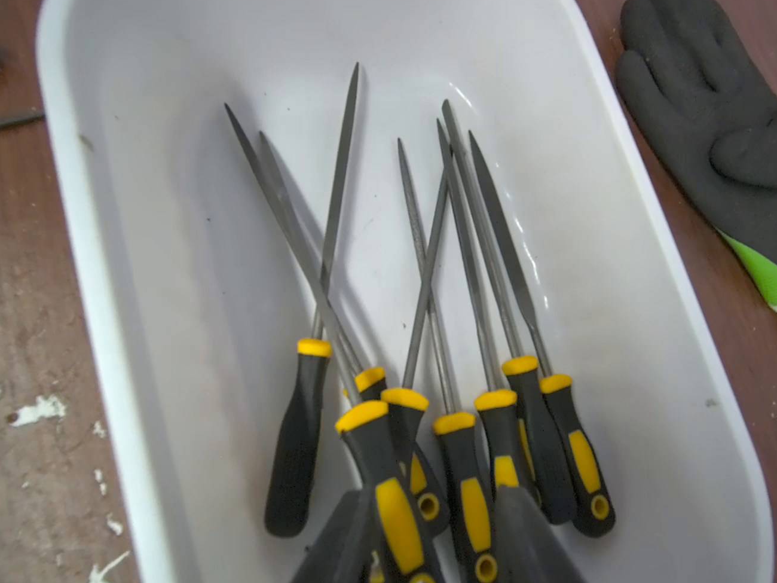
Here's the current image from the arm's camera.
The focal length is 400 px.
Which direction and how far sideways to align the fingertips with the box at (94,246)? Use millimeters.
74 mm left or so.
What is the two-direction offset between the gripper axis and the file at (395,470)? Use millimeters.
The gripper should go 7 mm left and 21 mm down.
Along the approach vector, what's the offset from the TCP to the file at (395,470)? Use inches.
1.1 in more.
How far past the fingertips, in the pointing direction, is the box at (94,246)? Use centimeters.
About 2.2 cm.
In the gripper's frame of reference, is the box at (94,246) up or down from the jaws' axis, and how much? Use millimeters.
In gripper coordinates, the vertical correction needed to align with the box at (94,246) is 54 mm up.
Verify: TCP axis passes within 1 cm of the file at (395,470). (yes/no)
No
